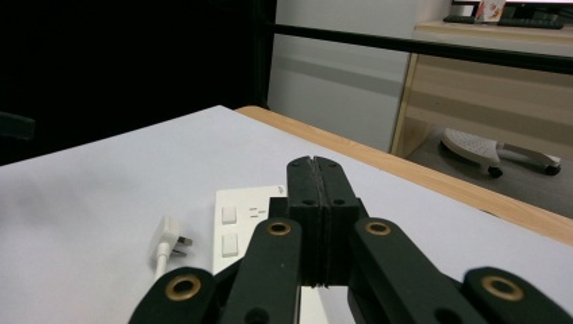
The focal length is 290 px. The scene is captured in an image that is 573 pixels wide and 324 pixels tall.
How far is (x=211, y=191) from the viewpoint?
1.290 feet

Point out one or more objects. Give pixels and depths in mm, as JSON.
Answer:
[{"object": "strip", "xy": [243, 216], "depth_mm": 313}]

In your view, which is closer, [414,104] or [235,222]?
[235,222]

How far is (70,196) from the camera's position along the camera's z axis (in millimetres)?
374

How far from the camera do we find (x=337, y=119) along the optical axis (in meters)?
1.66

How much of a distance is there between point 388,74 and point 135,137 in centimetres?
121.7

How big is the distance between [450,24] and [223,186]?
135.7cm

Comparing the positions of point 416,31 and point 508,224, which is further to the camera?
point 416,31

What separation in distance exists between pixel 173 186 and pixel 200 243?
0.397 feet

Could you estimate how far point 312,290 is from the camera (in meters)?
0.23

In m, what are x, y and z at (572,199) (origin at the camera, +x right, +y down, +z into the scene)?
(1.369, 0.179, 1.398)

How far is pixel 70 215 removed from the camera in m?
0.34

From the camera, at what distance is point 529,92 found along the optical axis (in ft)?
3.65

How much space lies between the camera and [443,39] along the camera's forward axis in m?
1.17

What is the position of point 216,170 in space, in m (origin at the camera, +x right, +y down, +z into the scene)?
(-0.103, 0.014, 0.438)

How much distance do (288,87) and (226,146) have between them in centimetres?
135.9

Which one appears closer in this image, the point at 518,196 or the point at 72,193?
the point at 72,193

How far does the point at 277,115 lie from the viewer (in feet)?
2.26
